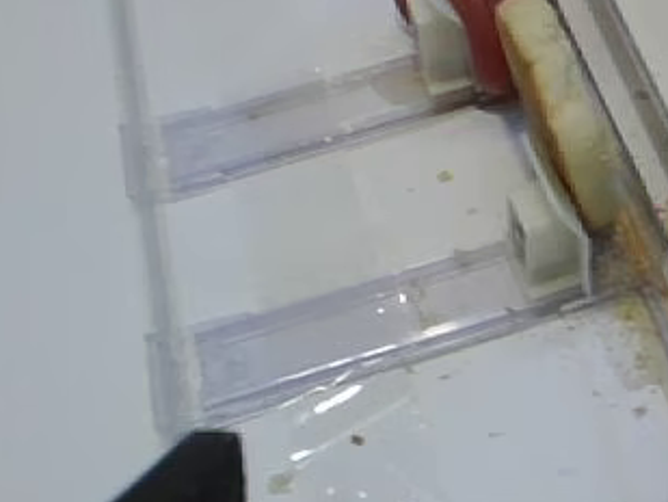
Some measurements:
What's the distance from my viewpoint to the spot at x=29, y=44? [meters] Answer: Around 0.489 m
Find the depth of the spot at x=251, y=141. [meters] Answer: Around 0.432 m
Range to the spot at x=606, y=446? [meters] Answer: Around 0.331 m
How far off is the spot at x=115, y=76 from whoever took this picture? [meters] Answer: Around 0.467 m
Please report the distance between the lens and the spot at x=33, y=459. [meters] Answer: Around 0.373 m
